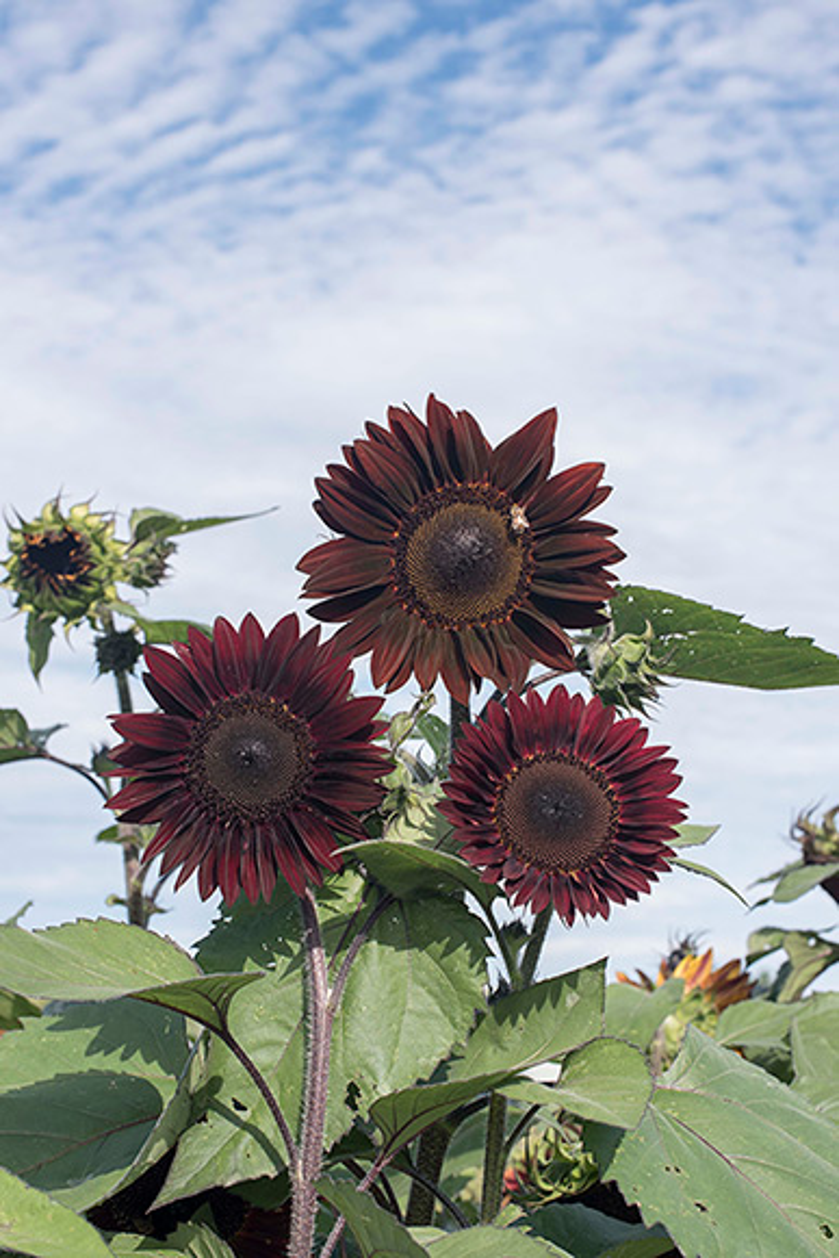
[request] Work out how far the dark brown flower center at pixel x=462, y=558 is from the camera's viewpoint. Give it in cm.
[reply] About 97.9 cm.
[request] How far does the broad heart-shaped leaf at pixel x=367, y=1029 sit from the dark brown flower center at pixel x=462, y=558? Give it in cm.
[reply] About 22.2 cm.
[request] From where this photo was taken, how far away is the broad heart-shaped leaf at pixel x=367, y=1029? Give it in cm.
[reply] About 97.6 cm.
